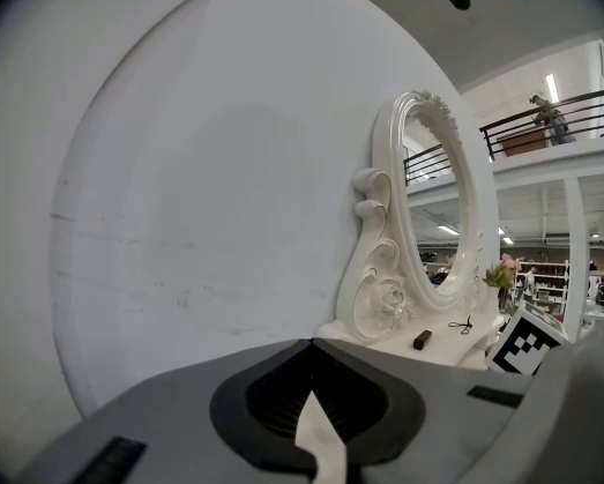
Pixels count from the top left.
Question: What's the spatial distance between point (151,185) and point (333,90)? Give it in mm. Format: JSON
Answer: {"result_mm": 411}

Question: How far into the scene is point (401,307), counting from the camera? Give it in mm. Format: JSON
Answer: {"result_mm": 287}

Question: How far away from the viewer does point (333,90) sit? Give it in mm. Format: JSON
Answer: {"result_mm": 328}

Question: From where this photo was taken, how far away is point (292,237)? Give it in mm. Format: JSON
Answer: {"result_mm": 283}

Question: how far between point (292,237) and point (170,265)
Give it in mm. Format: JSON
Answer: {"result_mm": 190}

